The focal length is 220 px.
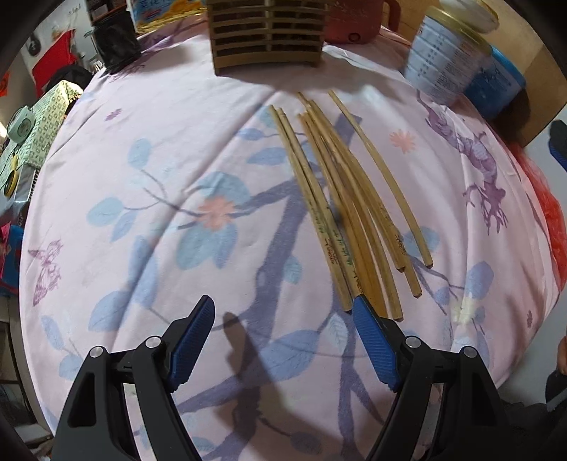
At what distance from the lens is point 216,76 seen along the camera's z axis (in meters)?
0.203

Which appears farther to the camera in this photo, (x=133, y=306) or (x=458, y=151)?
(x=458, y=151)

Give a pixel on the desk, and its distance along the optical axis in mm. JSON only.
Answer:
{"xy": [149, 199], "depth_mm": 146}

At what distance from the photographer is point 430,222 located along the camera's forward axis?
0.539 feet

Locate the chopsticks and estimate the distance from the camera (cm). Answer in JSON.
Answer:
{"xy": [340, 199], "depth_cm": 16.0}

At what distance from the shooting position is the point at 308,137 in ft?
0.585

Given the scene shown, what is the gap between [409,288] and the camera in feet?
0.469

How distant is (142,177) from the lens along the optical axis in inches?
5.95

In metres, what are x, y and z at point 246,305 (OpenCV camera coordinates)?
(-0.024, 0.040, 0.131)

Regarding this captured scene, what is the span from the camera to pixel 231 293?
13.2 centimetres

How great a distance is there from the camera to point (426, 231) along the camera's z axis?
0.528ft

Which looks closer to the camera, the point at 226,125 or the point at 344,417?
the point at 344,417

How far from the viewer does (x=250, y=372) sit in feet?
0.384

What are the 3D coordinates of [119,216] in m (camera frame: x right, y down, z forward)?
(-0.134, -0.020, 0.138)

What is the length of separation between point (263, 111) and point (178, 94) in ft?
0.368

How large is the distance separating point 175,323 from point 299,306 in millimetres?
77

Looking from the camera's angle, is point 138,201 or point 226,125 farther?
point 226,125

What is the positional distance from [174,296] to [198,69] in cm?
28.5

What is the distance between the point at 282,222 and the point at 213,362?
4.13 inches
